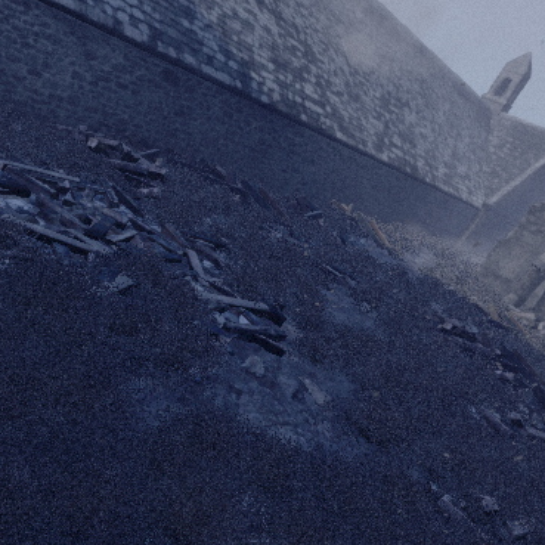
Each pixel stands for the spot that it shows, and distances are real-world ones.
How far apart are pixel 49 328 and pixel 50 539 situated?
92.6 inches

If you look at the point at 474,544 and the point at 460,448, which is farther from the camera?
the point at 460,448

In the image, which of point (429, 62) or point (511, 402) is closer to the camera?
point (511, 402)

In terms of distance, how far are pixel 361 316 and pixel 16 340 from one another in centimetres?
785

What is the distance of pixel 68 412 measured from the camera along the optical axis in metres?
3.95

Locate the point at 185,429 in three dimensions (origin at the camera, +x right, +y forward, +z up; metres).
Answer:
(-0.87, 4.52, -1.55)

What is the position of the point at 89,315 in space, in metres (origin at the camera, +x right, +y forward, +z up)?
(-2.04, 5.08, -0.48)

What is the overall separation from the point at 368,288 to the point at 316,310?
3.37 meters

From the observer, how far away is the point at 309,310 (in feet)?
28.0

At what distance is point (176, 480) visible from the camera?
365 cm

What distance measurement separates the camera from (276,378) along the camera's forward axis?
259 inches

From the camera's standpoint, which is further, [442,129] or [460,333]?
[442,129]

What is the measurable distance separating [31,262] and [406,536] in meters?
5.17

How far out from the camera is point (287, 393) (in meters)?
6.40

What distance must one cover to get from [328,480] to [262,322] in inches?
133

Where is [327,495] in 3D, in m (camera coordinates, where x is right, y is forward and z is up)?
(0.51, 4.43, -2.13)

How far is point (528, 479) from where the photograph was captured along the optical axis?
712cm

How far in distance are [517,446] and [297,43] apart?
50.0ft

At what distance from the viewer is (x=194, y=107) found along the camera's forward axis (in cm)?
1411

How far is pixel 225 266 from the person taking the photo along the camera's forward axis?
8.49 m

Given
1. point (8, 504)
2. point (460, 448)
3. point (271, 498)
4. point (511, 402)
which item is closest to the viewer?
point (8, 504)

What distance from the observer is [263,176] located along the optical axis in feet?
57.2

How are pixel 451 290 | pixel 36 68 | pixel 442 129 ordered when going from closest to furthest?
1. pixel 36 68
2. pixel 451 290
3. pixel 442 129
